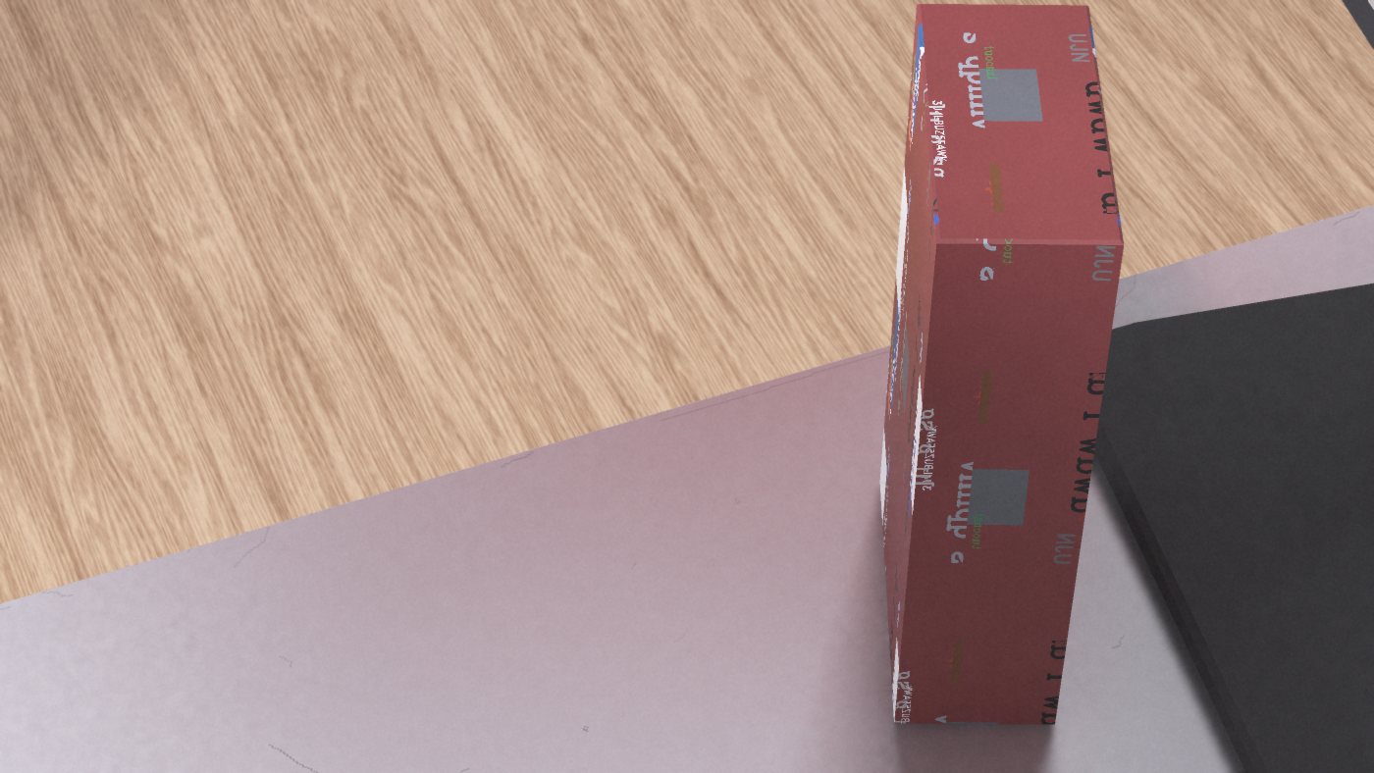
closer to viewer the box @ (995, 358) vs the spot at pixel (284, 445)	The box @ (995, 358).
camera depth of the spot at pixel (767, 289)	195 cm.
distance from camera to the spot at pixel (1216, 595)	82 cm.
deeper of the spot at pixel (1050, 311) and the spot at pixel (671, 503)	The spot at pixel (671, 503).
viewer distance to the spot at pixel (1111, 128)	206 cm.
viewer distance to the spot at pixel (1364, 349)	88 cm.
